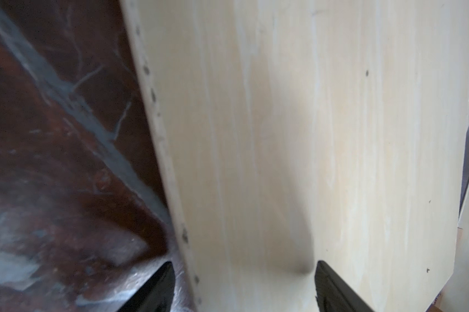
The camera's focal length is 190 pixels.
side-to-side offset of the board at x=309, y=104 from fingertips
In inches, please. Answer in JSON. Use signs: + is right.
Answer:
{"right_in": 1.1}
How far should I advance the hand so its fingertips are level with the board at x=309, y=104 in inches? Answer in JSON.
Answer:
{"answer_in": 0.9}
